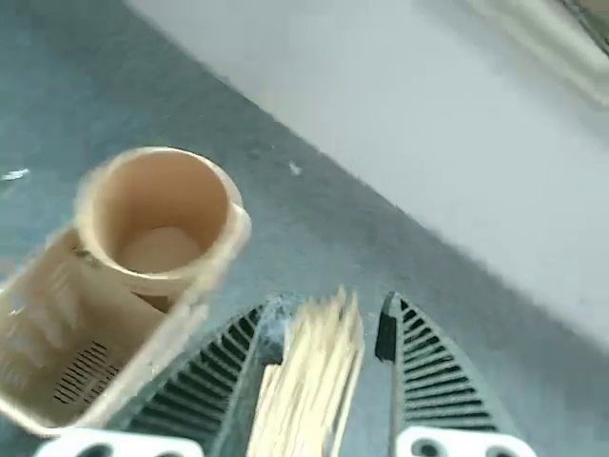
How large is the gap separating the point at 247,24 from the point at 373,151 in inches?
8.03

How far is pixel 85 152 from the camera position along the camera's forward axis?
45.1 cm

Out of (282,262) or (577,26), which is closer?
(577,26)

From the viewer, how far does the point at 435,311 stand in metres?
0.49

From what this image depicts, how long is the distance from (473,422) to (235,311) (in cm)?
34.8

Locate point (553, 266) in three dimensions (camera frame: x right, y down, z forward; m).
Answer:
(0.275, 0.043, 0.493)

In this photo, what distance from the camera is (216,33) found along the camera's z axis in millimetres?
524

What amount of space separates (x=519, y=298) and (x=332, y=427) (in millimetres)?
303

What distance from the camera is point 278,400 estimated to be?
37.8cm

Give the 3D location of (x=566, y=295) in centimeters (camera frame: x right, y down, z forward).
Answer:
(30.1, 7.9, 51.0)

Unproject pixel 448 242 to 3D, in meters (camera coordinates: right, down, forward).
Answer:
(0.174, 0.017, 0.547)

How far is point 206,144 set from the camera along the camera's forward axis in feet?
1.68

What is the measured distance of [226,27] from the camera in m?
0.51

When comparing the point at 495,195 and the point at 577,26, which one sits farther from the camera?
the point at 495,195

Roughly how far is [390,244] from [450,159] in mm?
122

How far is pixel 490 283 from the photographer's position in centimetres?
54.0

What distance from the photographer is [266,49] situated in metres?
0.50

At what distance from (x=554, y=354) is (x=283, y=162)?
399 millimetres

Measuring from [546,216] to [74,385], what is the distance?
0.47 metres

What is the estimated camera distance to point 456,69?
0.40 meters
